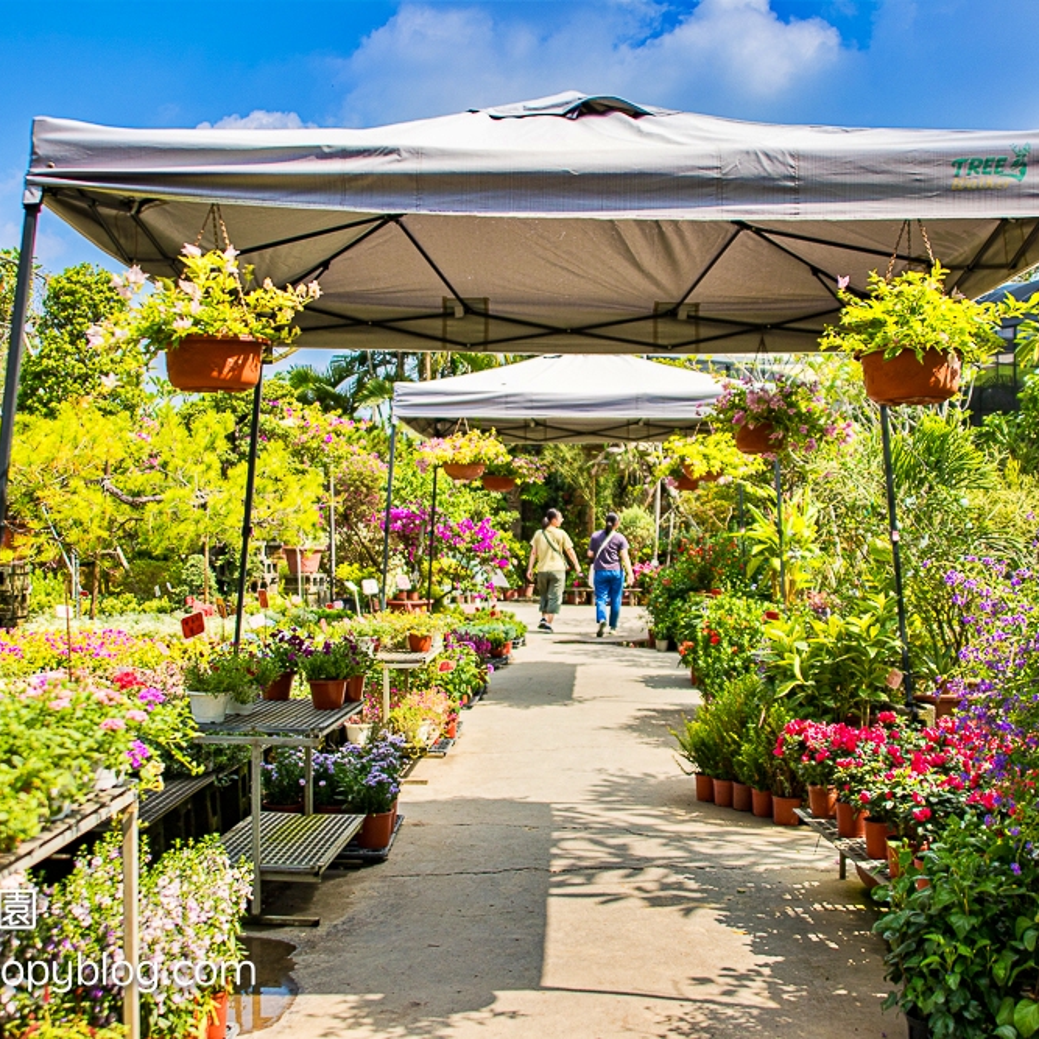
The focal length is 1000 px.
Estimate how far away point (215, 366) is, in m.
3.496
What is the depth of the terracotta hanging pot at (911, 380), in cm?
350.6
